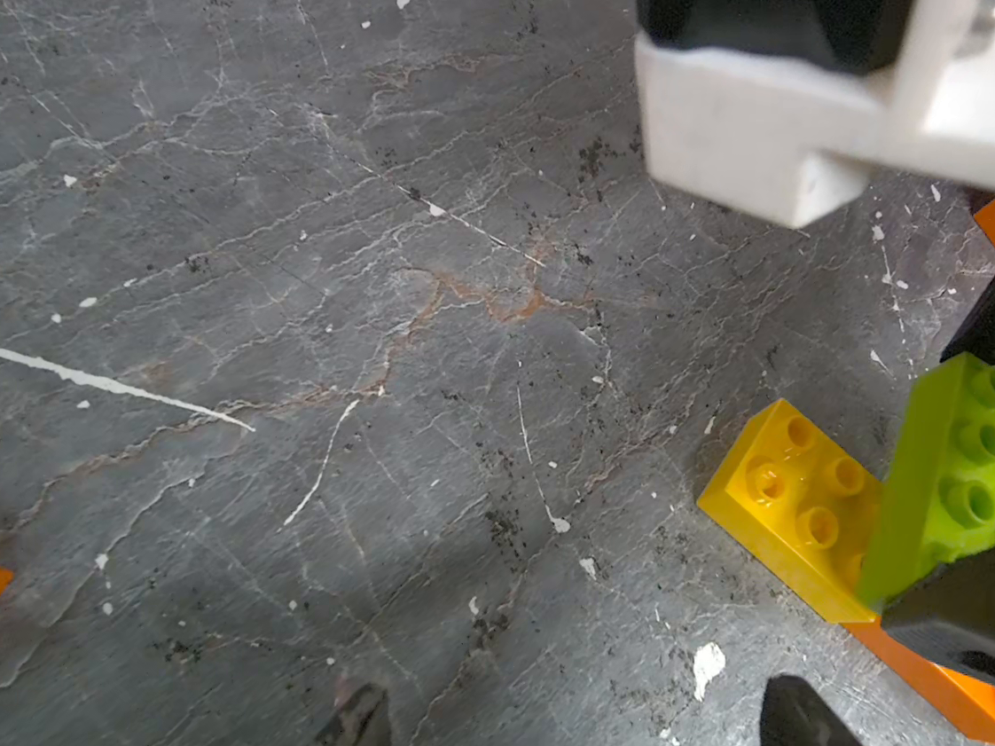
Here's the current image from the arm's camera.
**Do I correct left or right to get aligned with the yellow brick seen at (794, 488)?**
I'm going with right.

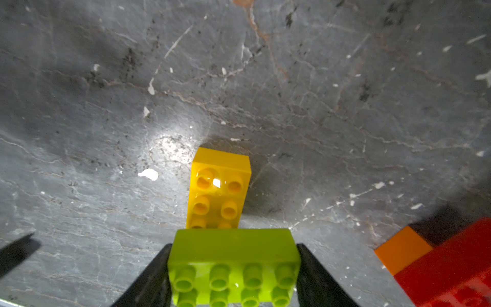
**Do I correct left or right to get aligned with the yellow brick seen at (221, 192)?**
I'm going with left.

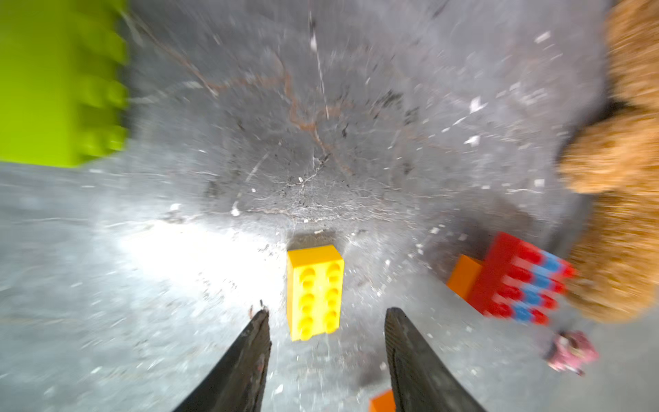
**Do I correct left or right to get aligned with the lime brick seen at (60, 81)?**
I'm going with left.

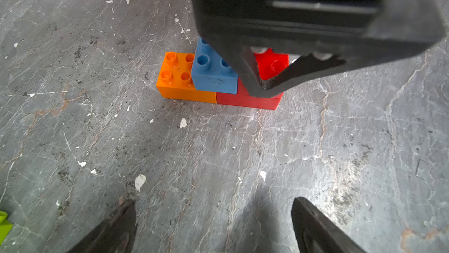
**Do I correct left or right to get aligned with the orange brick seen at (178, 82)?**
I'm going with left.

